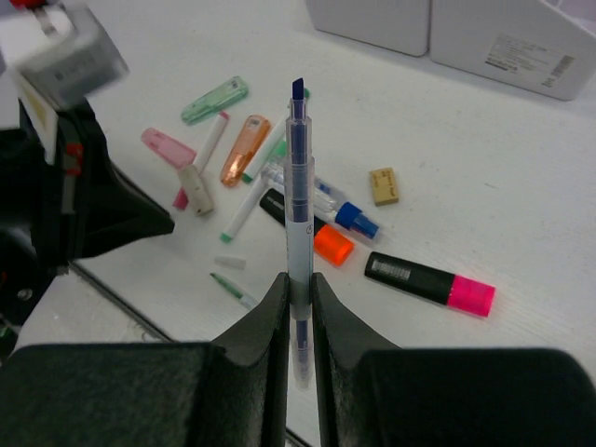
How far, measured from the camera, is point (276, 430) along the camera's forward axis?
6.2 cm

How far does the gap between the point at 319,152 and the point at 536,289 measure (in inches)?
9.15

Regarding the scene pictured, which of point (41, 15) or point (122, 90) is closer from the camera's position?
point (41, 15)

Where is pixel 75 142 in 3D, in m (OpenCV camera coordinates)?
(-0.130, -0.050, 0.206)

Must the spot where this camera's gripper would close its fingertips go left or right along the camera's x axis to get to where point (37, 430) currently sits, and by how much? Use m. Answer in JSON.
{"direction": "left", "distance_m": 0.020}

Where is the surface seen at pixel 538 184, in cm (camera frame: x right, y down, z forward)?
(20.4, -3.9, 31.8)

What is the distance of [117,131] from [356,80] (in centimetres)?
30.4

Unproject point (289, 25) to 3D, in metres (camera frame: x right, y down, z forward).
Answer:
(-0.020, -0.248, 0.442)

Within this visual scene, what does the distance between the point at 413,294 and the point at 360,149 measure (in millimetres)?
152

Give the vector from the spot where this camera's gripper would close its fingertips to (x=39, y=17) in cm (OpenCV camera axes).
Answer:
(-12.6, -12.0, 2.5)

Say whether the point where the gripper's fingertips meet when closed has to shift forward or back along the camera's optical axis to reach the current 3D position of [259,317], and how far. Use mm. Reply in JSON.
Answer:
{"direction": "back", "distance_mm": 51}

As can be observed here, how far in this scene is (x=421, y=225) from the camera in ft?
1.093

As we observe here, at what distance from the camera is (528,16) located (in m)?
0.278

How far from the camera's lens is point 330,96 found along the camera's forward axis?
0.398m

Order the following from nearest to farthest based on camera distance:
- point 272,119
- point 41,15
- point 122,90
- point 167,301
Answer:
1. point 41,15
2. point 167,301
3. point 272,119
4. point 122,90

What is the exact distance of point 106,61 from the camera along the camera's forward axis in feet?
0.590

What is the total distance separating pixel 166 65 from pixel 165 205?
0.200 metres

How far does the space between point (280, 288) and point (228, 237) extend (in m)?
0.256

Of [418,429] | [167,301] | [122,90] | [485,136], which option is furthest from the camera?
[122,90]

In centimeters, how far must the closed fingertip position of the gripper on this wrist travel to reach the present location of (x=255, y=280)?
21.6

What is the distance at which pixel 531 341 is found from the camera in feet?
0.936

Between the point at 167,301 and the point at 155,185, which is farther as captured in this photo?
the point at 155,185

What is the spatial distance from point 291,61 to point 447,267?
11.36 inches

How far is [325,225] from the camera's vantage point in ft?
1.115

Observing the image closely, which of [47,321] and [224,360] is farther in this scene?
[47,321]

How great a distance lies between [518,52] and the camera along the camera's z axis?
0.311 metres

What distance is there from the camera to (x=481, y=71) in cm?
35.3
